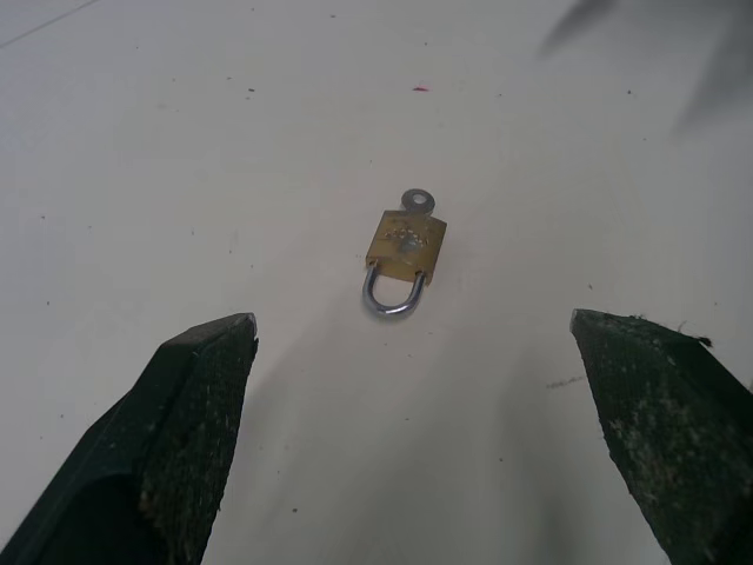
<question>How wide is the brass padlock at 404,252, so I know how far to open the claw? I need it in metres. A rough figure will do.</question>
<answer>0.02 m</answer>
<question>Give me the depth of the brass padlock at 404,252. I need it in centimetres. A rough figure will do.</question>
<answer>15 cm</answer>
